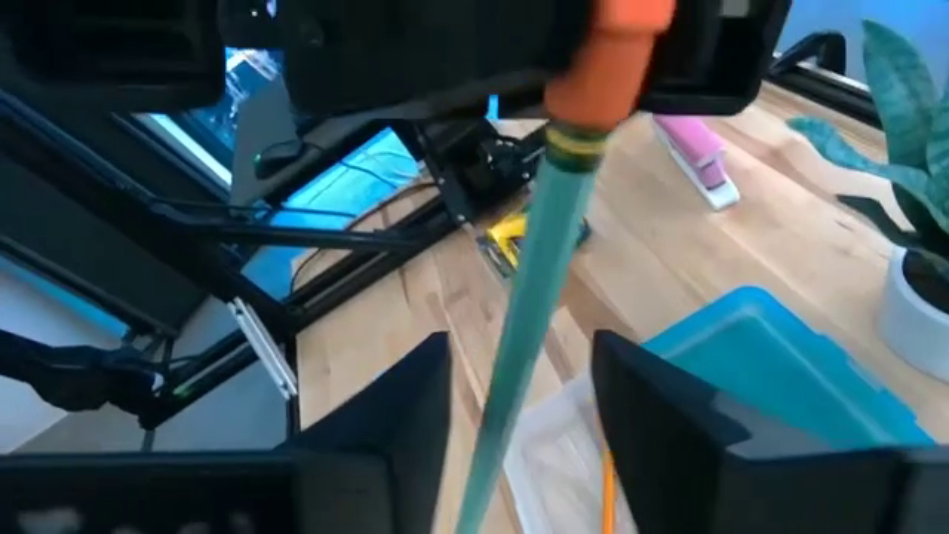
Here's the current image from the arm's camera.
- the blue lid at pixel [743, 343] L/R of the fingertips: right
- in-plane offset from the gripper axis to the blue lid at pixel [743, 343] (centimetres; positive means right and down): 21.8, 15.4
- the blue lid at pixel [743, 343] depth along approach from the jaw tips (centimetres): 27.6
